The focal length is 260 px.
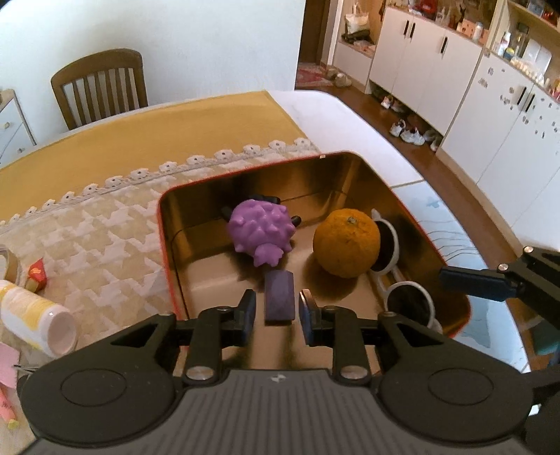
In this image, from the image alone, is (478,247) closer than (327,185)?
No

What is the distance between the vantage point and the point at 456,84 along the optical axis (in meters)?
1.271

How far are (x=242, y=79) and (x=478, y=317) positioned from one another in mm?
1178

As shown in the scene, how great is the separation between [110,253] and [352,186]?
24.4 centimetres

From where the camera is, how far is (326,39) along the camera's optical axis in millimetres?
2242

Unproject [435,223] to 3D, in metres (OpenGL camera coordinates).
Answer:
(0.193, 0.013, -0.276)

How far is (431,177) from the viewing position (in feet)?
5.002

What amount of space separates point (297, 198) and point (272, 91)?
283 mm

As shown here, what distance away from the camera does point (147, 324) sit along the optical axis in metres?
0.086

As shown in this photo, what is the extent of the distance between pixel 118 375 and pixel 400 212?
0.688ft

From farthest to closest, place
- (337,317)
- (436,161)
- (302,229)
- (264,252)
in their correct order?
(436,161) → (302,229) → (264,252) → (337,317)

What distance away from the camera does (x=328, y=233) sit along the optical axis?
18.4 centimetres

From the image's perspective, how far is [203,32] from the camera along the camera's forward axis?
2.533 feet

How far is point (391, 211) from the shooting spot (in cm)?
20.5

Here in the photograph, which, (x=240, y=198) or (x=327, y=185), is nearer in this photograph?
(x=240, y=198)

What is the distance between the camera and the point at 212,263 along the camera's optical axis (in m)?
0.218

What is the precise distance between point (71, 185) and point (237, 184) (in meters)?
0.242

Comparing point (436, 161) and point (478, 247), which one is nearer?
point (478, 247)

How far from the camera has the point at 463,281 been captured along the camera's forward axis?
0.428ft

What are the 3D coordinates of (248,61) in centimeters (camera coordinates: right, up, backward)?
(-12.4, 74.2, -95.4)

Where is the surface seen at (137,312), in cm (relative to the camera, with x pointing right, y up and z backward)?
(-11.5, -6.5, -18.7)

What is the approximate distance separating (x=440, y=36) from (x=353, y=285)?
6.741 ft

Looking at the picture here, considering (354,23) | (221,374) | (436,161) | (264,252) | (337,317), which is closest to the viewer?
(221,374)
